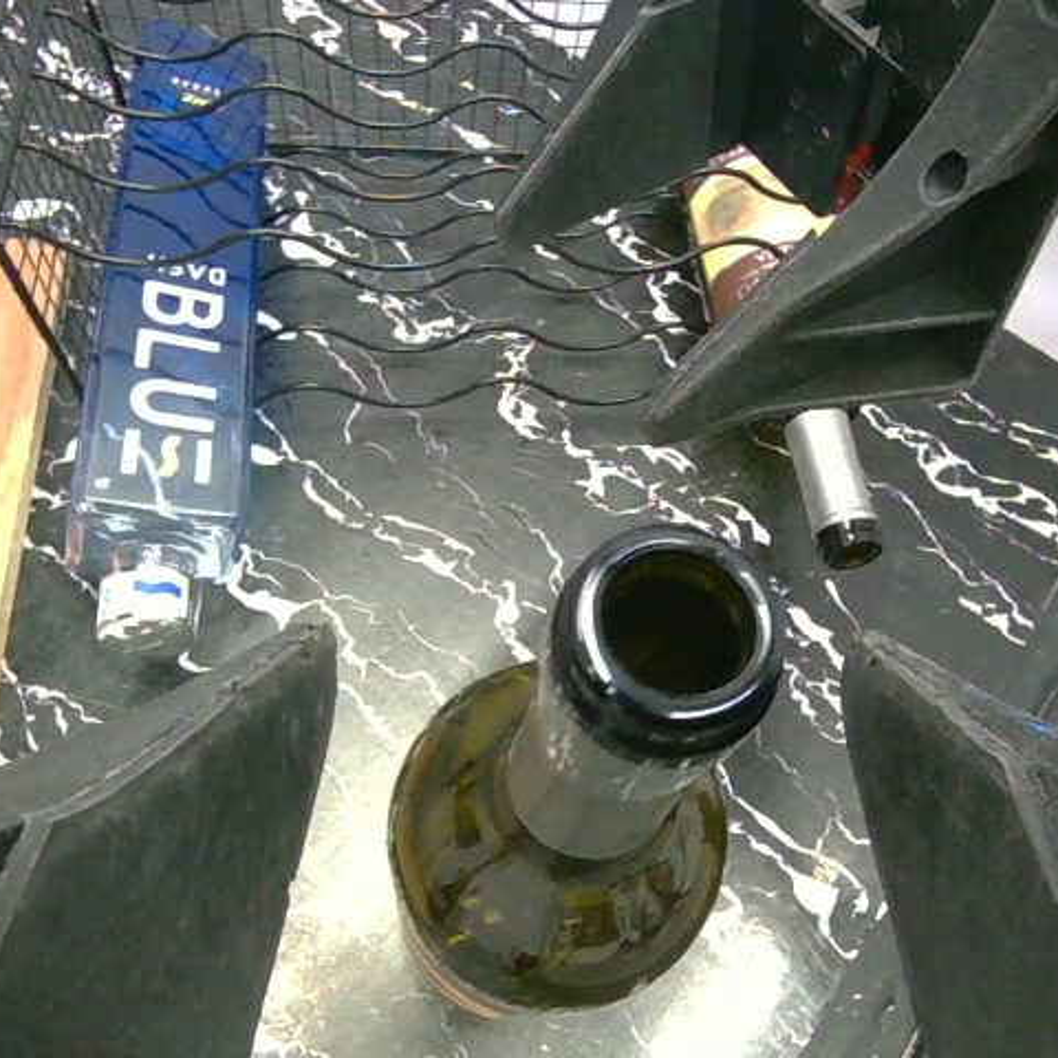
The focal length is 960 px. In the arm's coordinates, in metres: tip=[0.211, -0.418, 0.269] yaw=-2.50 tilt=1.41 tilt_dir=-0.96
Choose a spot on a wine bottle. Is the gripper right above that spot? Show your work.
Wine bottle: at (556, 803)
Spot straight below the gripper: (584, 651)
Error right in the picture ≈ -0.003 m
Error up in the picture ≈ -0.021 m
Picture right, in the arm's axes = (cos(yaw), sin(yaw)) = (cos(-2.50), sin(-2.50)) = (-0.801, -0.598)
Picture up, in the arm's axes = (-sin(yaw), cos(yaw)) = (0.598, -0.801)
Move = error right × picture right + error up × picture up = -0.003 × (-0.801, -0.598) + (-0.021) × (0.598, -0.801) = (-0.010, 0.019) m
New position = tip + move = (0.211, -0.418) + (-0.010, 0.019) = (0.201, -0.399) m
Distance to move = √((-0.010)² + 0.019²) = 0.021 m
Lined up (within 0.02 m)? 0.021 ≥ 0.02, so no
